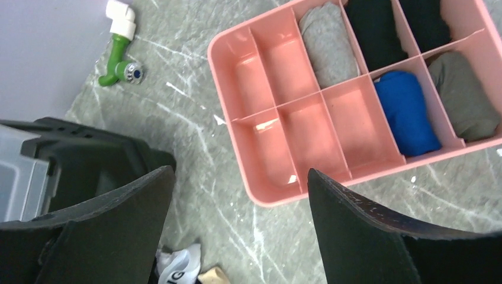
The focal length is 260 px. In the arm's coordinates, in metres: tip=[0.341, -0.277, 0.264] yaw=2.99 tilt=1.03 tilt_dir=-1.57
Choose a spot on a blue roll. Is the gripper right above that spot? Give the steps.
Blue roll: at (398, 87)
Where the gripper would land: (286, 174)
Error right in the image ≈ 0.142 m
Error up in the image ≈ 0.105 m
Image right, in the arm's axes = (cos(yaw), sin(yaw)) = (cos(2.99), sin(2.99)) = (-0.989, 0.151)
Image up, in the arm's axes = (-sin(yaw), cos(yaw)) = (-0.151, -0.989)
Move = error right × image right + error up × image up = 0.142 × (-0.989, 0.151) + 0.105 × (-0.151, -0.989) = (-0.156, -0.082) m
Goal = tip + move = (0.341, -0.277) + (-0.156, -0.082) = (0.185, -0.359) m
Length of the move = √((-0.156)² + (-0.082)²) = 0.176 m
Lined up (within 0.02 m)? 0.176 ≥ 0.02, so no
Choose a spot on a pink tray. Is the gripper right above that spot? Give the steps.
Pink tray: at (302, 127)
Where the gripper would land: (286, 174)
Error right in the image ≈ 0.025 m
Error up in the image ≈ 0.071 m
Image right, in the arm's axes = (cos(yaw), sin(yaw)) = (cos(2.99), sin(2.99)) = (-0.989, 0.151)
Image up, in the arm's axes = (-sin(yaw), cos(yaw)) = (-0.151, -0.989)
Move = error right × image right + error up × image up = 0.025 × (-0.989, 0.151) + 0.071 × (-0.151, -0.989) = (-0.035, -0.066) m
Goal = tip + move = (0.341, -0.277) + (-0.035, -0.066) = (0.306, -0.343) m
Length of the move = √((-0.035)² + (-0.066)²) = 0.075 m
Lined up (within 0.02 m)? 0.075 ≥ 0.02, so no
